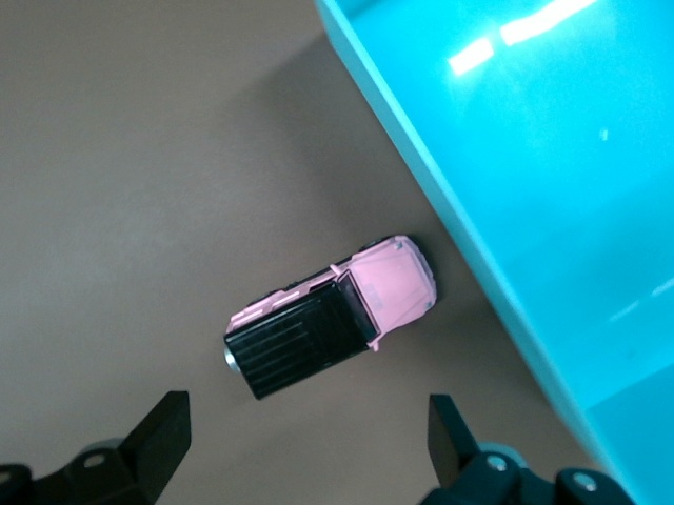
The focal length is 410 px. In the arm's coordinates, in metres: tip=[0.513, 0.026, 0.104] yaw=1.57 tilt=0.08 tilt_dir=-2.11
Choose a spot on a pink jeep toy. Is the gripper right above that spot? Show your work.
Pink jeep toy: pixel (331, 316)
Where the gripper would land: (325, 356)
Error right in the image ≈ 0.004 m
Error up in the image ≈ 0.022 m
Image right, in the arm's axes = (cos(yaw), sin(yaw)) = (cos(1.57), sin(1.57)) = (0.001, 1.000)
Image up, in the arm's axes = (-sin(yaw), cos(yaw)) = (-1.000, 0.001)
Move = error right * image right + error up * image up = 0.004 * (0.001, 1.000) + 0.022 * (-1.000, 0.001) = (-0.022, 0.004) m
Target = tip + move = (0.513, 0.026) + (-0.022, 0.004) = (0.491, 0.030) m
Distance to move = sqrt((-0.022)^2 + 0.004^2) = 0.022 m
Lined up (within 0.02 m)? 0.022 >= 0.02, so no
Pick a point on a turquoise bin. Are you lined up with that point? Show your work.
Turquoise bin: pixel (524, 110)
Where the gripper would land: (325, 356)
Error right in the image ≈ 0.121 m
Error up in the image ≈ 0.138 m
Image right, in the arm's axes = (cos(yaw), sin(yaw)) = (cos(1.57), sin(1.57)) = (0.001, 1.000)
Image up, in the arm's axes = (-sin(yaw), cos(yaw)) = (-1.000, 0.001)
Move = error right * image right + error up * image up = 0.121 * (0.001, 1.000) + 0.138 * (-1.000, 0.001) = (-0.138, 0.121) m
Target = tip + move = (0.513, 0.026) + (-0.138, 0.121) = (0.375, 0.147) m
Distance to move = sqrt((-0.138)^2 + 0.121^2) = 0.184 m
Lined up (within 0.02 m)? 0.184 >= 0.02, so no
